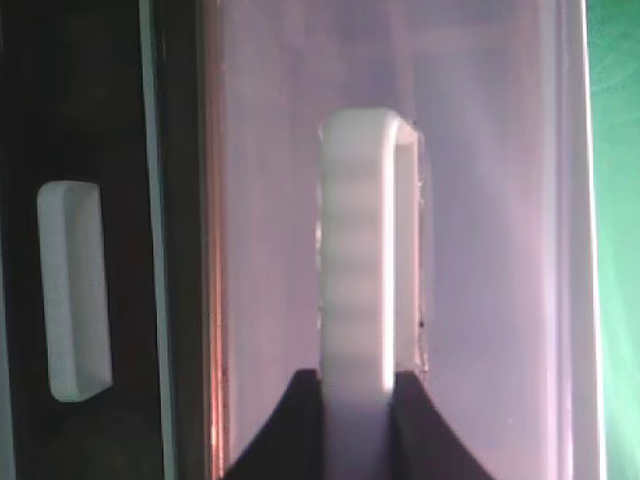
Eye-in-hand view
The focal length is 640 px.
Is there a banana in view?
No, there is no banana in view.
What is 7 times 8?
It's 56.
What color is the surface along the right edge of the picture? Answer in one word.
Green
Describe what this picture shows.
A close view of a pale, pinkish panel with a white handle on it, next to a dark panel with another white handle, with dark gripper fingers at the bottom.
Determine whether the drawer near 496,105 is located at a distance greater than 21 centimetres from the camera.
yes
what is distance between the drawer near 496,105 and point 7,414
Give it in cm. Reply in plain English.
Just about 29.6 centimetres.
